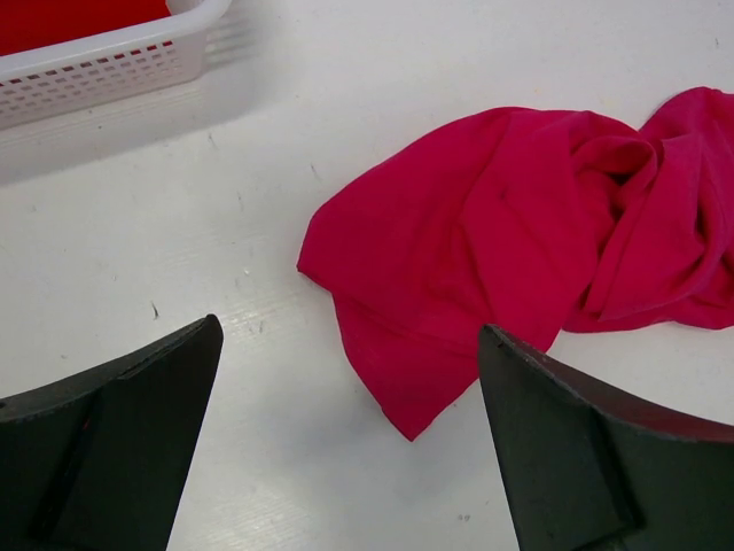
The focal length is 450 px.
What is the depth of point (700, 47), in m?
0.451
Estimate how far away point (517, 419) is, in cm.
11.0
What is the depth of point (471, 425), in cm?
35.6
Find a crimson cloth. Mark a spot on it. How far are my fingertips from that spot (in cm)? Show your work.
Where the fingertips would meet: at (347, 332), depth ~ 14.9 cm
Crimson cloth: at (531, 223), depth ~ 35.2 cm
Ahead = object depth - fingertip depth = 35.2 - 14.9 = 20.3 cm
Right of the fingertips ~ 13.7 cm
Down from the fingertips ~ -6.1 cm
Total distance = sqrt(ahead**2 + right**2 + down**2) = sqrt(20.3**2 + 13.7**2 + (-6.1)**2) = 25.2 cm
